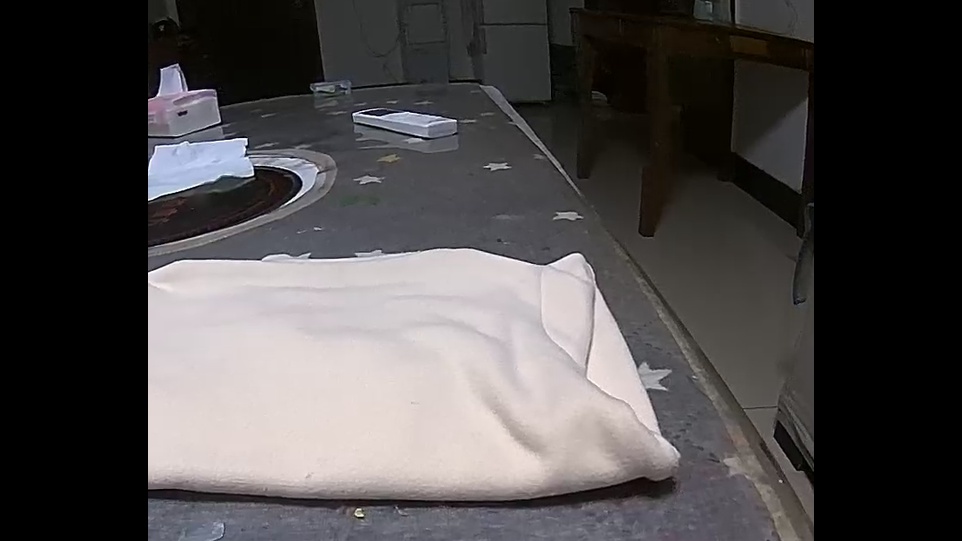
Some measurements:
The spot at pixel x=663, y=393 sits 0.260 metres from the camera.
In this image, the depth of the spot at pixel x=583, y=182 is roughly 2.898 metres.
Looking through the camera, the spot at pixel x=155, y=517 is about 0.187 metres away.
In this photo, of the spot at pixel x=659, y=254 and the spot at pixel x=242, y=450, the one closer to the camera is the spot at pixel x=242, y=450.
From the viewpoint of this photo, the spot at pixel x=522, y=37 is 4.398 metres away.
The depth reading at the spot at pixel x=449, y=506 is 0.199 metres.
